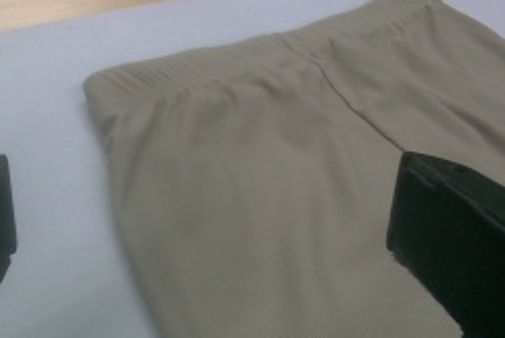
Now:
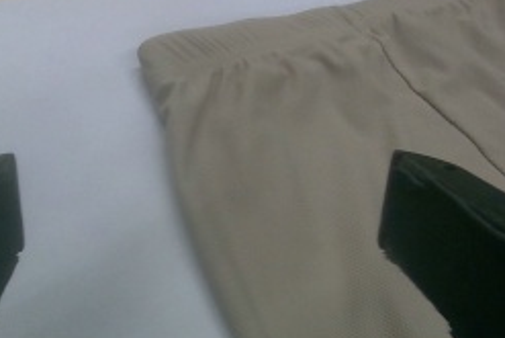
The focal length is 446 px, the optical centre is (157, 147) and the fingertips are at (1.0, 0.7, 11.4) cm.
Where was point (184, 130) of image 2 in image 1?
[126, 161]
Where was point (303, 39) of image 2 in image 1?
[244, 66]
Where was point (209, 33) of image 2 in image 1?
[152, 65]
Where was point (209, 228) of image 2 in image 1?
[151, 258]
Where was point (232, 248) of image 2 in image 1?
[173, 276]
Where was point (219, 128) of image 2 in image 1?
[162, 156]
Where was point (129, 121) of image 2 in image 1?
[74, 156]
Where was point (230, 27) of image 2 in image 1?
[173, 58]
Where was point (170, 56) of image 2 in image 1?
[114, 89]
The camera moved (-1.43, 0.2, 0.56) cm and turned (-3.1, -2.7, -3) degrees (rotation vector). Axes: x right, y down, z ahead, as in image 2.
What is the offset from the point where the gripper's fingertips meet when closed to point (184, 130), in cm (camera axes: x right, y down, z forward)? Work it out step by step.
Match in image 1: (126, 161)
Lens distortion: small
With the camera's turn undone = (126, 161) rotated by (3.1, 2.7, 3) degrees = (147, 136)
Shift in x = 147 - 184 = -37 px
Pixels from centre = 147 - 157 = -10 px
Depth = (focal length × move right - pixels from centre × move ahead) / shift = (446 × (-1.43) - (-10) × 0.56) / (-37) = (-637.78 - (-5.6)) / (-37) = -632.18 / (-37) = 17.1 cm
Right of the camera = (x - centre x) × depth / focal length = (184 - 157) × 17.1 / 446 = 1.0 cm
Down from the camera = (y - centre y) × depth / focal length = (130 - 147) × 17.1 / 446 = -0.7 cm
From the fingertips = (right, down, depth) - fingertips = (1.0, -0.7, 17.1) - (1.0, 0.7, 11.4) = (0.0, -1.4, 5.7) cm
Is that point where the fingertips would close? no
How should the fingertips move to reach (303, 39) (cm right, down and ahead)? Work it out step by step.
Match in image 1: (244, 66)
Lens distortion: small
With the camera's turn undone = (244, 66) rotated by (3.1, 2.7, 3) degrees = (272, 45)
Shift in x = 272 - 303 = -31 px
Pixels from centre = 272 - 157 = 115 px
Depth = (focal length × move right - pixels from centre × move ahead) / shift = (446 × (-1.43) - 115 × 0.56) / (-31) = (-637.78 - 64.4) / (-31) = -702.18 / (-31) = 22.7 cm
Right of the camera = (x - centre x) × depth / focal length = (303 - 157) × 22.7 / 446 = 7.4 cm
Down from the camera = (y - centre y) × depth / focal length = (39 - 147) × 22.7 / 446 = -5.5 cm
From the fingertips = (right, down, depth) - fingertips = (7.4, -5.5, 22.7) - (1.0, 0.7, 11.4) = (6.4, -6.2, 11.3) cm
Is that point where the fingertips would close? no
